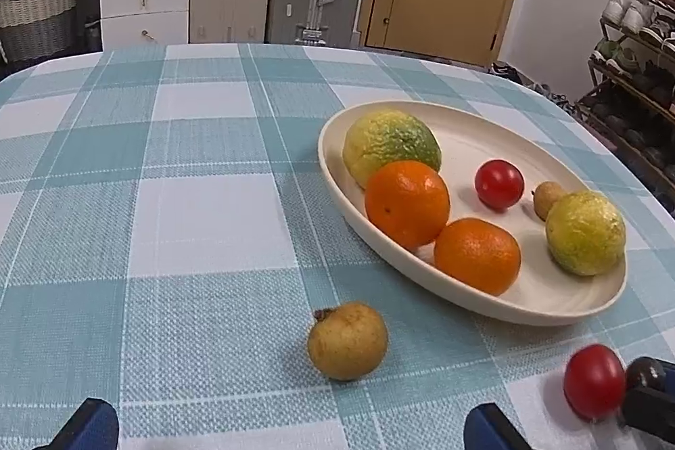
Prompt: Which direction, right or left in the image, do you nudge the red tomato near [498, 184] to move it nearer the green-yellow citrus?
Response: left

Prompt: Is the claim 'the red tomato near [498, 184] is not on the left side of the photo' correct?
Response: yes

Prompt: If air were blown at the cream plate near [505, 314] from the photo's middle outward, which way would the cream plate near [505, 314] be pushed, left or right?
Response: right

